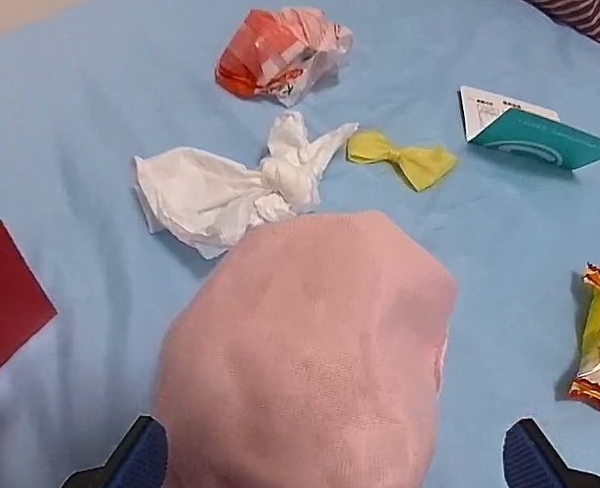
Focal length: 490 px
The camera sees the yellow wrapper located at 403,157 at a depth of 29.4 cm.
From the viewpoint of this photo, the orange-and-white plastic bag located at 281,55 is 30.2 cm away.
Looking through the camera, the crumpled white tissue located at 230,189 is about 23.8 cm away.
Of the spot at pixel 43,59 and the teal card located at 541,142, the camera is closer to the teal card located at 541,142.
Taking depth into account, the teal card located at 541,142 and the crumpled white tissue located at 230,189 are 20.5 cm apart.
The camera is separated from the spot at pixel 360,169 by 29.0 cm.
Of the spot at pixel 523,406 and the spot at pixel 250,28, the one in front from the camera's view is the spot at pixel 523,406.
